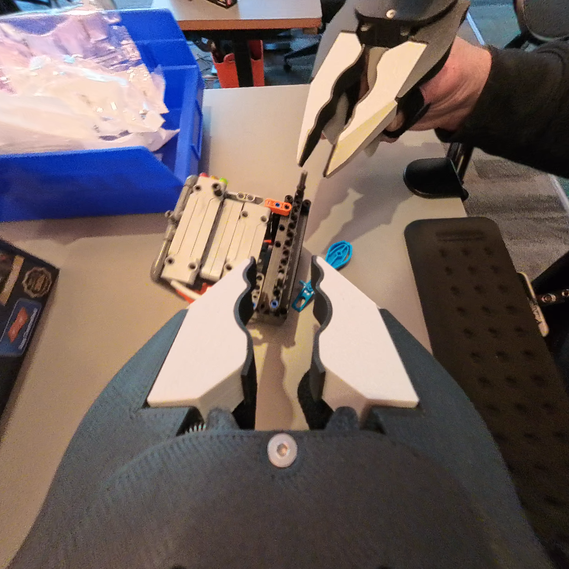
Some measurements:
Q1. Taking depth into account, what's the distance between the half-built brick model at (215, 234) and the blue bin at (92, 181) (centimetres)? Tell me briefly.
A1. They're about 16 cm apart.

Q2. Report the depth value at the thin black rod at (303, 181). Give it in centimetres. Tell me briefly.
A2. It's 20 cm away.

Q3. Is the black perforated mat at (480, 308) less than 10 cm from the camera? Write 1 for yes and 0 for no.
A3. 0

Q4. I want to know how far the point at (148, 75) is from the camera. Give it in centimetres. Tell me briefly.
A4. It's about 29 cm away.

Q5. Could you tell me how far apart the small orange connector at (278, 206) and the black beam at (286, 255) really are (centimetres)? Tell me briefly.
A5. ~4 cm

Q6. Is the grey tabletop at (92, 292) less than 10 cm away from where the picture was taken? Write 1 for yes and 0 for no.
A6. 0

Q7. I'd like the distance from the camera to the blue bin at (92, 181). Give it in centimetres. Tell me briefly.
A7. Close to 24 cm.

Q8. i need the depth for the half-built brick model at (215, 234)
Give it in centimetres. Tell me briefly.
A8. Roughly 19 cm from the viewpoint.

